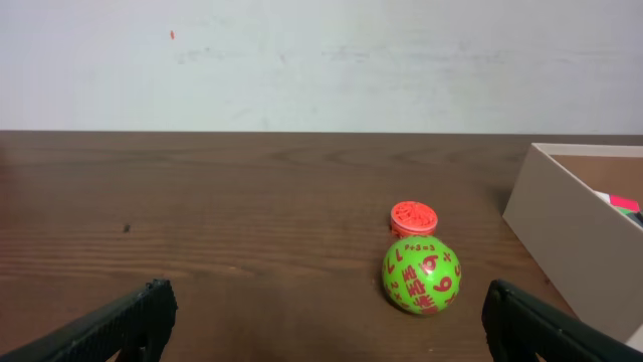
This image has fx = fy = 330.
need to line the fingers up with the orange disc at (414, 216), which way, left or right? right
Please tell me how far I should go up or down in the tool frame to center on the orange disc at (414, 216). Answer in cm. down: 12.5 centimetres
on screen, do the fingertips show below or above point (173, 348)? above
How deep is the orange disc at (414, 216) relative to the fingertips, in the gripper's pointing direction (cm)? 24.2 centimetres
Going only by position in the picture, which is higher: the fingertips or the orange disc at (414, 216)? the orange disc at (414, 216)
